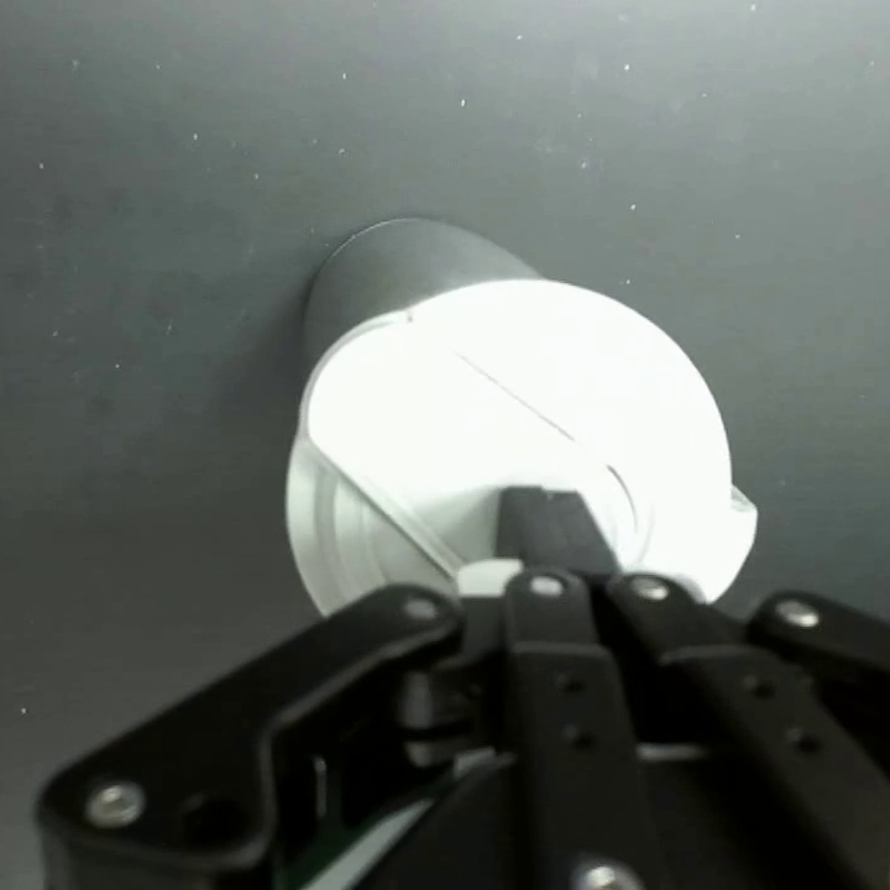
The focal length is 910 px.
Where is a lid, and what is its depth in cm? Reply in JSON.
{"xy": [503, 387], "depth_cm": 17.1}
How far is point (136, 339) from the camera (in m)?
0.404
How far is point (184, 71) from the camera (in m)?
0.373
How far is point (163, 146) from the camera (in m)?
0.381
